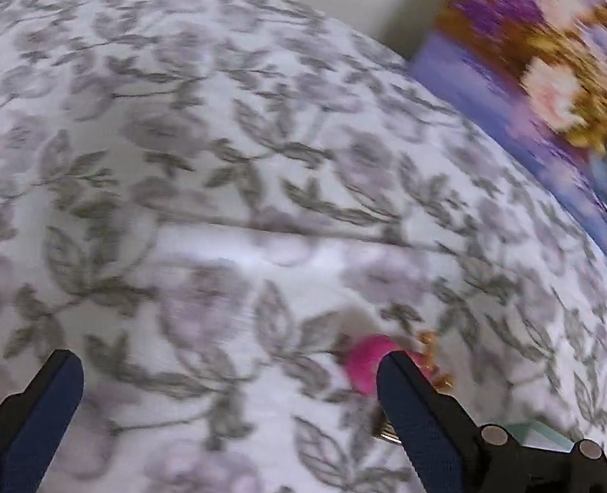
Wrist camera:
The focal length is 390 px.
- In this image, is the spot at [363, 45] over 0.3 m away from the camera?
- yes
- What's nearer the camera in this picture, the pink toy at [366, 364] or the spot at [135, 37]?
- Pretty sure it's the pink toy at [366, 364].
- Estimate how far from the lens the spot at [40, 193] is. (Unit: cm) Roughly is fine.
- 24 cm.
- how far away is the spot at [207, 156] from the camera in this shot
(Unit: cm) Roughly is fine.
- About 29 cm.
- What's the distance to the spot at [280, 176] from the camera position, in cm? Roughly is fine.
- Its depth is about 30 cm.
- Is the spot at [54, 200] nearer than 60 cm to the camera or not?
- yes
